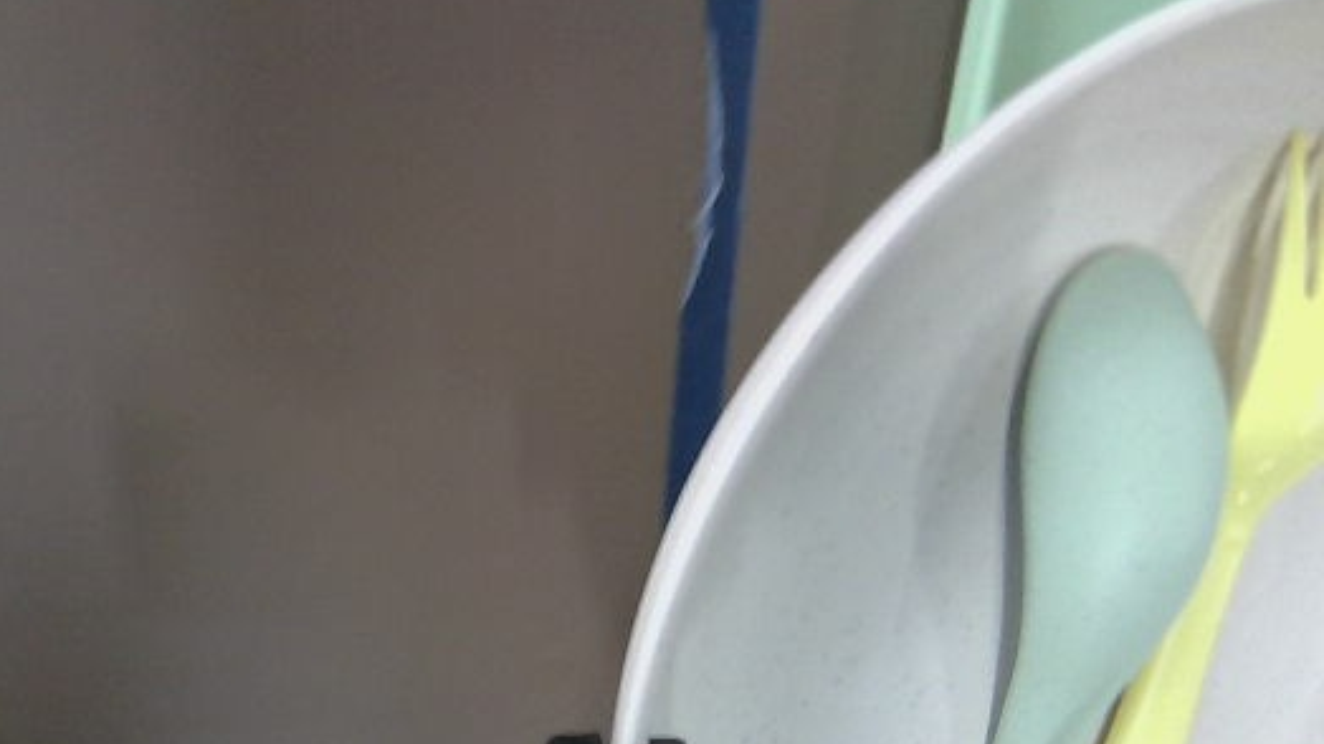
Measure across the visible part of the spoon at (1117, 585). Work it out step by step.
Physical size ≈ 2.2 cm
Edge pixels: (1023, 572), (1189, 596)
Apparent size = √((1189 − 1023)² + (596 − 572)²) = 168 px
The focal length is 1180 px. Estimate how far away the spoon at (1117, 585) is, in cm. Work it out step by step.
Distance = focal length × physical size ÷ apparent size = 1180 × 2.2 ÷ 168 = 15.5 cm
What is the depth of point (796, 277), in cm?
20.9
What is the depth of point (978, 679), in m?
0.18
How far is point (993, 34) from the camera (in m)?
0.21
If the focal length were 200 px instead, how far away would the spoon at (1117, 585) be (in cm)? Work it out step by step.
Distance = focal length × physical size ÷ apparent size = 200 × 2.2 ÷ 168 = 2.6 cm
